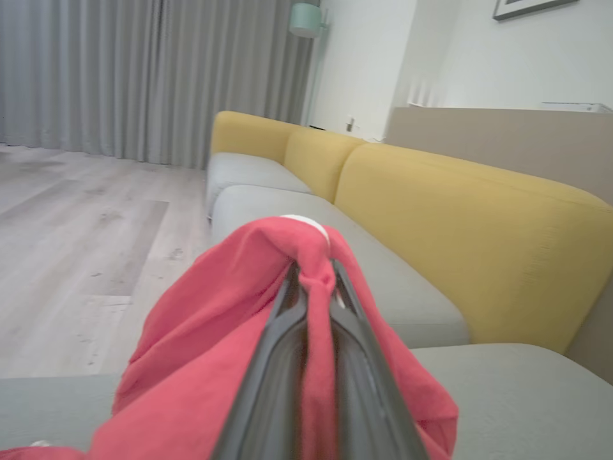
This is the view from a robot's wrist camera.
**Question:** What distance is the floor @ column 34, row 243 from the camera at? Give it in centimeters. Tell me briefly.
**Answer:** Roughly 129 cm.

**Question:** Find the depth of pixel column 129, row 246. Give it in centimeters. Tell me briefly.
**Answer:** About 144 cm from the camera.

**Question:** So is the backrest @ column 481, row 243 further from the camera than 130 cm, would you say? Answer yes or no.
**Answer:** no

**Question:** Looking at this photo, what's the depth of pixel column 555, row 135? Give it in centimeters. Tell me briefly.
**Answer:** Looks like 93 cm.

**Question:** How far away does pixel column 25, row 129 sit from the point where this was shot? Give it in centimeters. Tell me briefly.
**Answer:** Pixel column 25, row 129 sits about 285 cm away.

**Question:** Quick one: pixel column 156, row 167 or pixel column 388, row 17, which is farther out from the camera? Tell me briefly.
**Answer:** Pixel column 156, row 167, I'd say.

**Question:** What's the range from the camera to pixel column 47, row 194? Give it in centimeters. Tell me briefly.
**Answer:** Depth: 184 cm.

